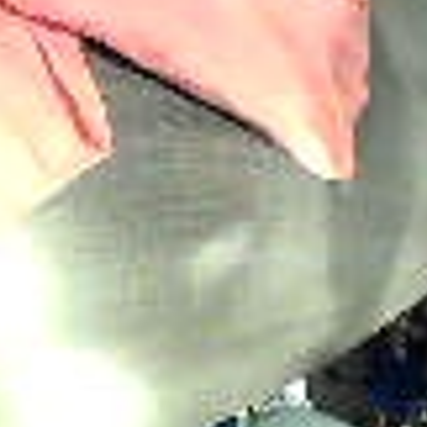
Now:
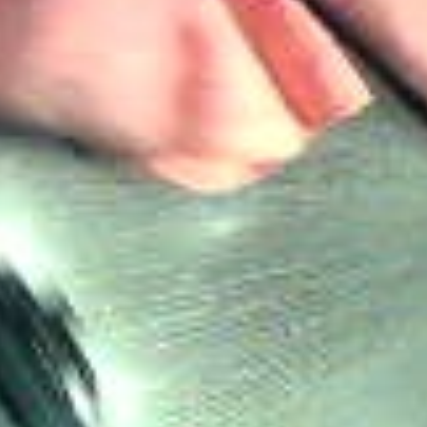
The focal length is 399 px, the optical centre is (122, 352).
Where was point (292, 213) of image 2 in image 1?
[129, 172]
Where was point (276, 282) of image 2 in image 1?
[122, 200]
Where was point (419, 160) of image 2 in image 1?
[228, 149]
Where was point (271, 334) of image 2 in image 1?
[121, 223]
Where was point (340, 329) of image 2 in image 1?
[166, 230]
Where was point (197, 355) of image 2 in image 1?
[84, 224]
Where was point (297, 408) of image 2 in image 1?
[143, 265]
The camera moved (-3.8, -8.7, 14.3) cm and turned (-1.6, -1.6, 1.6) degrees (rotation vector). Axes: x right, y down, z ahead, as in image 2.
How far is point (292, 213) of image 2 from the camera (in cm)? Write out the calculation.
Match in image 1: (129, 172)
Lens distortion: too large to triangulate
Estimated depth ≈ 9.9 cm
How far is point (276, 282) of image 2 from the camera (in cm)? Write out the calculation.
Match in image 1: (122, 200)
Lens distortion: too large to triangulate
Estimated depth ≈ 10.4 cm
